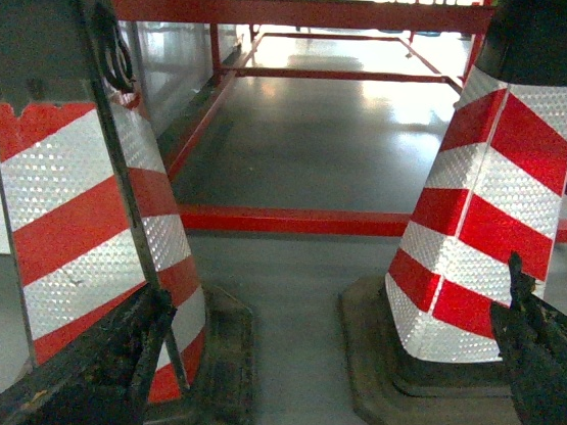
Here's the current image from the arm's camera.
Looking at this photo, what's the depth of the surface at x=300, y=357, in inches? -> 28.4 in
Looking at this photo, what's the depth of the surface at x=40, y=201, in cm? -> 41.6 cm
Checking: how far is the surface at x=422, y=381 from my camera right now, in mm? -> 625 mm
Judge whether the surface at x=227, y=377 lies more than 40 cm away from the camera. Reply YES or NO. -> YES
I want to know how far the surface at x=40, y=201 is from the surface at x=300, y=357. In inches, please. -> 19.1 in
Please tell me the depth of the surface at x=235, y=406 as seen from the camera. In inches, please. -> 23.2 in
